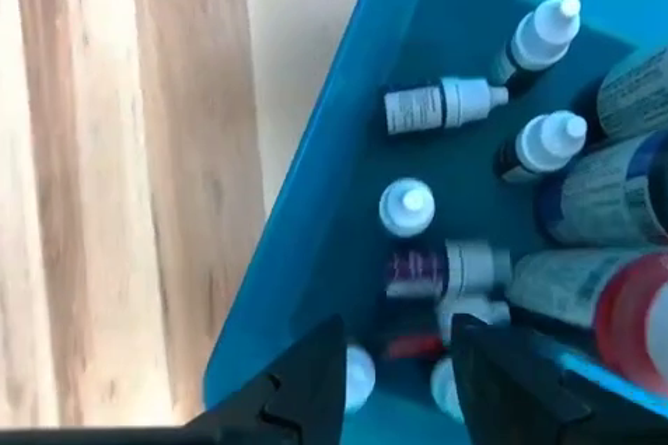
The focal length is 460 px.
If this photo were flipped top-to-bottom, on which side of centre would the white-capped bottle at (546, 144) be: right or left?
right
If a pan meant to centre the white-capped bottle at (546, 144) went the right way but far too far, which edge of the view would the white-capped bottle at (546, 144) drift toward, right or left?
left
